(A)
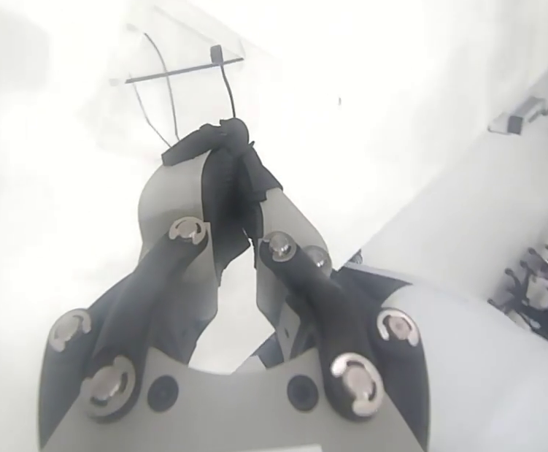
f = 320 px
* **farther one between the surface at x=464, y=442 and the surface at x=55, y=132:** surface at x=464, y=442
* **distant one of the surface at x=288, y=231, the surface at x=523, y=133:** surface at x=523, y=133
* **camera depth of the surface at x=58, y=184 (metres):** 0.196
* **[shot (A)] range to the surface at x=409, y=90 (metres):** 0.360
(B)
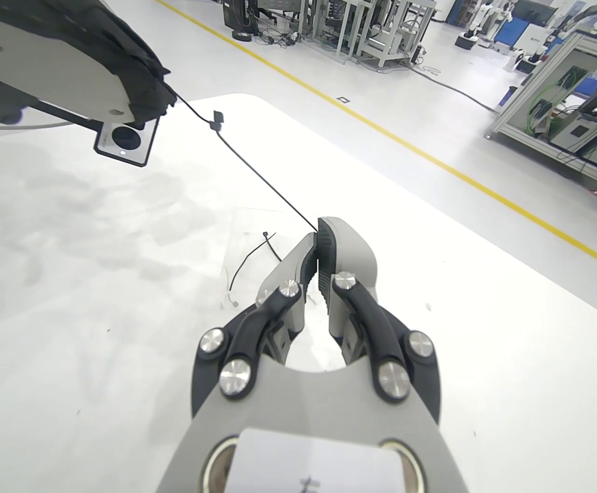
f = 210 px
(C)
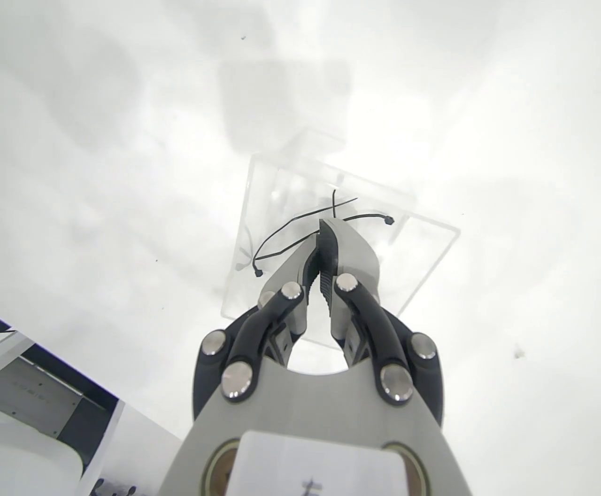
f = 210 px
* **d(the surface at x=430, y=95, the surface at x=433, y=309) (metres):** 0.148
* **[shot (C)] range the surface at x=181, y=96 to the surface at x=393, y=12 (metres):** 0.113
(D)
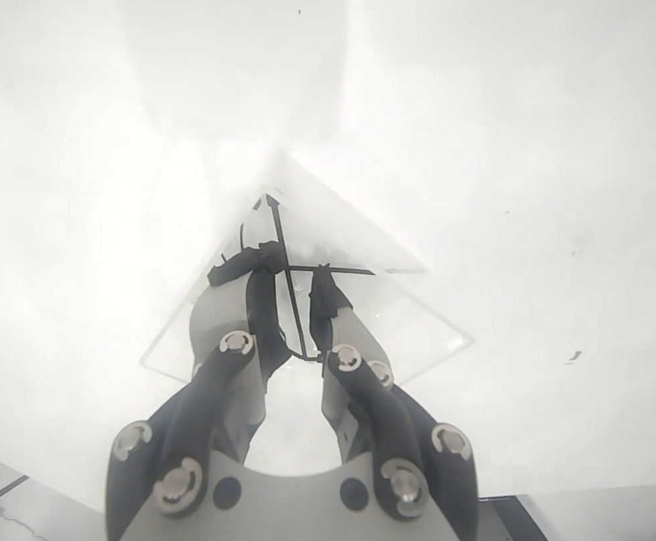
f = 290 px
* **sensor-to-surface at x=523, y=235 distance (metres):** 0.142
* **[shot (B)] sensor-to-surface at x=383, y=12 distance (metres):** 2.943
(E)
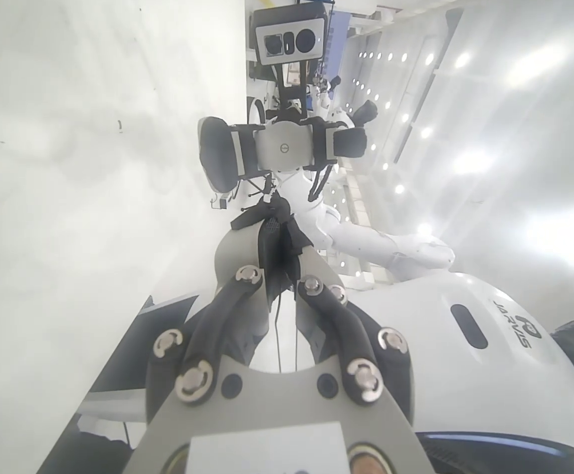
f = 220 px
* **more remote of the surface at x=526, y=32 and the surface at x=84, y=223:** surface at x=526, y=32
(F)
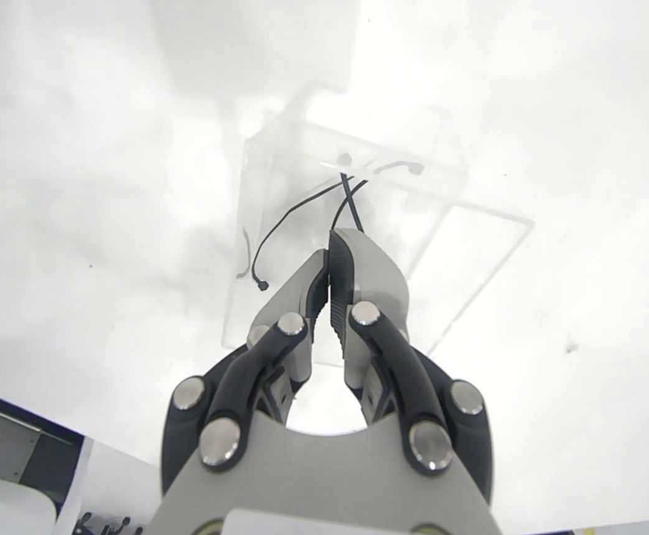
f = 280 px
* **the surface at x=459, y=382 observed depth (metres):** 0.074
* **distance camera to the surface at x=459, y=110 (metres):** 0.106
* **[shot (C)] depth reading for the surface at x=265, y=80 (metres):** 0.108
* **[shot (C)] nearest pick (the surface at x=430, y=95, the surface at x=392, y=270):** surface at x=430, y=95
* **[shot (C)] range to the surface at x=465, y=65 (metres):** 0.102
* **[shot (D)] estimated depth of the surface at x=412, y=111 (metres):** 0.112
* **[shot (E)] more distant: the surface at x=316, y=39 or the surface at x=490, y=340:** surface at x=490, y=340
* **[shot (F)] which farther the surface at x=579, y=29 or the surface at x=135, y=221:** surface at x=135, y=221
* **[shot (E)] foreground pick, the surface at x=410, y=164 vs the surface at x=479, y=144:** surface at x=479, y=144
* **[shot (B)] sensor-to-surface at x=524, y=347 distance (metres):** 0.237
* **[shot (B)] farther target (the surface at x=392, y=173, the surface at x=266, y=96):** surface at x=266, y=96
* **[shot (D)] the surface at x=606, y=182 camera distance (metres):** 0.132
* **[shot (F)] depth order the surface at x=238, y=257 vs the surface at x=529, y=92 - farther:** surface at x=238, y=257
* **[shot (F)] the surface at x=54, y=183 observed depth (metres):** 0.126
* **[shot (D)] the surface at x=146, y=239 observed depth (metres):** 0.130
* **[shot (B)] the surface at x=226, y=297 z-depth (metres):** 0.204
